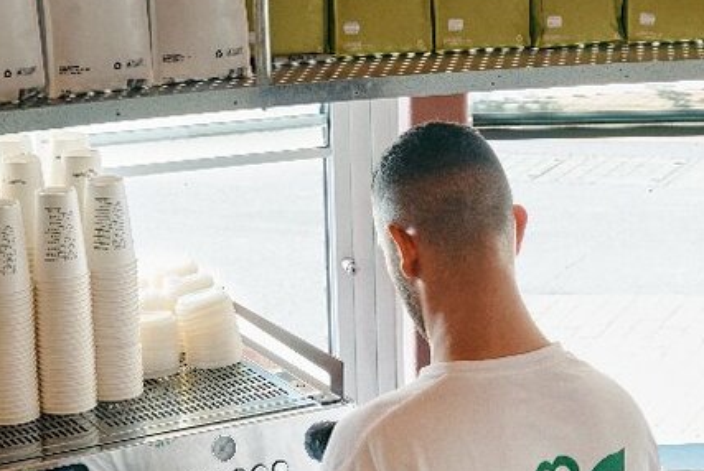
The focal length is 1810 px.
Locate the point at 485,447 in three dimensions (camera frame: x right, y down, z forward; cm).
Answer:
(15, 24, 200)

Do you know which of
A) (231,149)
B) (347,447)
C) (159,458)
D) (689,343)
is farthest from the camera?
(689,343)

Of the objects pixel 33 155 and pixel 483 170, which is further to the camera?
pixel 33 155

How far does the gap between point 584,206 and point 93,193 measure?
12.9 feet

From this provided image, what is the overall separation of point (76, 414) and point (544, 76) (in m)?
0.87

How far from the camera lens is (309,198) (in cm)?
406

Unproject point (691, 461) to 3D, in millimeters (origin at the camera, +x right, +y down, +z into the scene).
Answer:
(665, 443, 3494)

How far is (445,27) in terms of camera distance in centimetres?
288

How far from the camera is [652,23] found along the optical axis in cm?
290

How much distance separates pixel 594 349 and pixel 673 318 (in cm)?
65

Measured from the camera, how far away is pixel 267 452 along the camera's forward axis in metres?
2.50

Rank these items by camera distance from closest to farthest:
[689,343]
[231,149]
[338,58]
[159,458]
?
[159,458] < [338,58] < [231,149] < [689,343]

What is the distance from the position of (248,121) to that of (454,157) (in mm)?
1921

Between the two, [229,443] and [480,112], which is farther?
[480,112]

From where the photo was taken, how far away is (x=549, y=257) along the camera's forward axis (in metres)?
7.72

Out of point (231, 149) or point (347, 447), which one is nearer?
point (347, 447)

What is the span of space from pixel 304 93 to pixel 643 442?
83 cm

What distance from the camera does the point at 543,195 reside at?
21.5 feet

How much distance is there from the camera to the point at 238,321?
2.90m

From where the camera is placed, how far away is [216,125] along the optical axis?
395 centimetres

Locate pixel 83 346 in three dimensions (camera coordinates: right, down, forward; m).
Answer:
(-0.38, 0.16, 2.57)

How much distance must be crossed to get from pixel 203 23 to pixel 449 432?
86cm

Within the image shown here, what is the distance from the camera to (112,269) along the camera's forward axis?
2.58m
